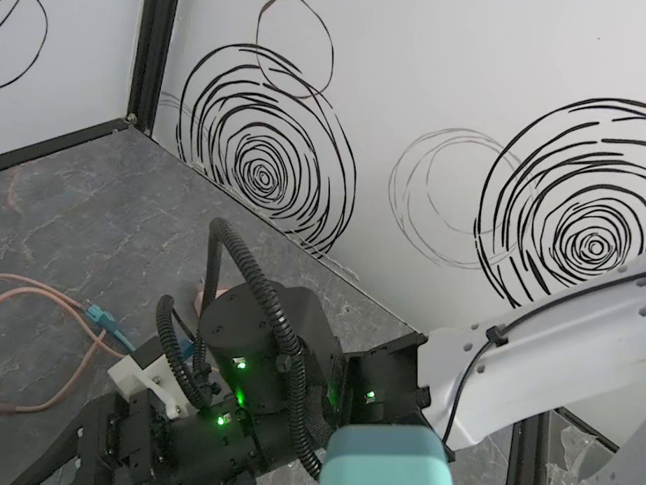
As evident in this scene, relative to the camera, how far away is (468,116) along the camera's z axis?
0.607 m

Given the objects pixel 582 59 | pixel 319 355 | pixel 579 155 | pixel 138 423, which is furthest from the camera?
pixel 579 155

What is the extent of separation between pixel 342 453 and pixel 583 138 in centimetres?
58.3

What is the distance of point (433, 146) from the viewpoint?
0.643m

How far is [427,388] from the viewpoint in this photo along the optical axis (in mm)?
281

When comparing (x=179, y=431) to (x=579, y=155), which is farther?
(x=579, y=155)

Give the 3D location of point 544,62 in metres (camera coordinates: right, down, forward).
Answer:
(0.266, -0.197, 0.546)

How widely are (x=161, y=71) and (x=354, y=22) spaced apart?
12.64 inches

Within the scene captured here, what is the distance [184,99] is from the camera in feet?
2.626

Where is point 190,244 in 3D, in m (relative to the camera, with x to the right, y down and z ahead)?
(-0.165, 0.007, 0.643)

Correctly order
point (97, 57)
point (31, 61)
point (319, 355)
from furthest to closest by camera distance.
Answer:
point (97, 57), point (31, 61), point (319, 355)

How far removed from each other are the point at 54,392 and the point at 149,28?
1.642 ft

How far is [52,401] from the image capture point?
17.11 inches

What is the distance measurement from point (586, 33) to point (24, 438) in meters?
0.665

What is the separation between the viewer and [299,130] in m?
0.727

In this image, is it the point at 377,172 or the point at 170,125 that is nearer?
the point at 377,172

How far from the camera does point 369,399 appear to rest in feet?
0.999

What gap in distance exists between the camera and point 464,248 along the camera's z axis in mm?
675

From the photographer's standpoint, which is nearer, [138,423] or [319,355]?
[319,355]

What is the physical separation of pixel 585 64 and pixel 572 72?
0.015 meters

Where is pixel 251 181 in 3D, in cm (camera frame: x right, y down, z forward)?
(-10.8, -8.7, 80.2)

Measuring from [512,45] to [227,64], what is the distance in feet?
1.329

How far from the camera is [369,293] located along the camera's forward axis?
0.779 metres
